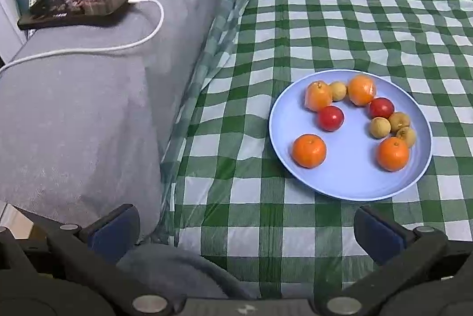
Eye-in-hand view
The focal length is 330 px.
- required jaw opening for the orange fruit at (308, 150) (mm): 39
- range the blue plate at (350, 172) to the black phone at (93, 4) (mm): 341
